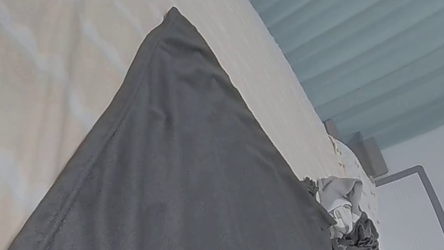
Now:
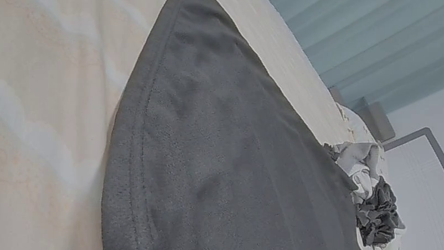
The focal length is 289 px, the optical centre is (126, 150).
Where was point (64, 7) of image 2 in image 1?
[40, 47]
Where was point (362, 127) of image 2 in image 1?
[354, 162]
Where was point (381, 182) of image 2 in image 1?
[362, 218]
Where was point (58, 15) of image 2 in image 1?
[34, 55]
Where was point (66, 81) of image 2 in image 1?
[31, 114]
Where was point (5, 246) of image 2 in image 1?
out of view
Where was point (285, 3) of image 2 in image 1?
[287, 35]
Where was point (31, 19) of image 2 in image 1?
[8, 58]
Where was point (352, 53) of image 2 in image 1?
[350, 88]
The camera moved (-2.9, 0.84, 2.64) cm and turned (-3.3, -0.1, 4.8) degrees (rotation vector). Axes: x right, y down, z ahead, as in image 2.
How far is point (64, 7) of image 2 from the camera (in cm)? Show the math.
Same point in image 1: (40, 47)
Lens distortion: too large to triangulate
Depth ≈ 16.5 cm
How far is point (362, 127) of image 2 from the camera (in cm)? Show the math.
Same point in image 1: (354, 162)
Lens distortion: too large to triangulate
Depth ≈ 120.6 cm
